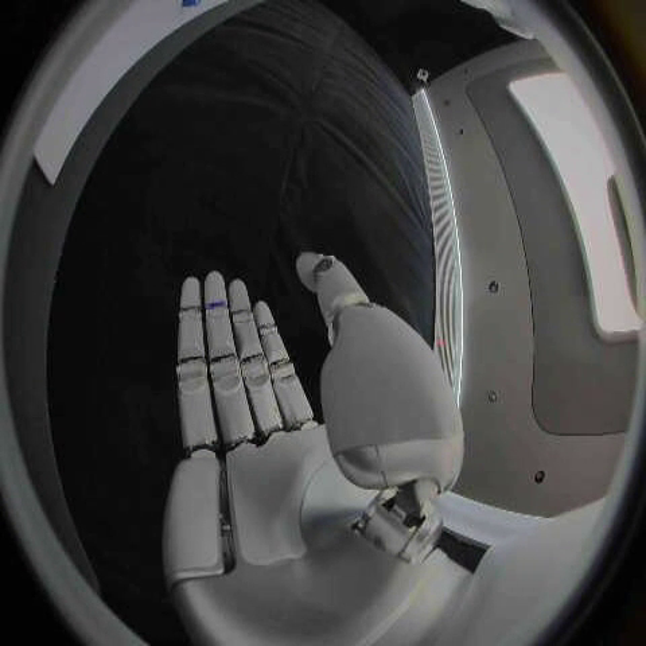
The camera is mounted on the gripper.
[request] How far back from the lens is pixel (285, 252)? (in cm)
[reply] About 61.6 cm
[request] Range to pixel (438, 277)? (in cm)
[reply] About 127.8 cm
[request] Which object has the greater depth, pixel (424, 199) or pixel (265, 234)?
[reply] Pixel (424, 199)
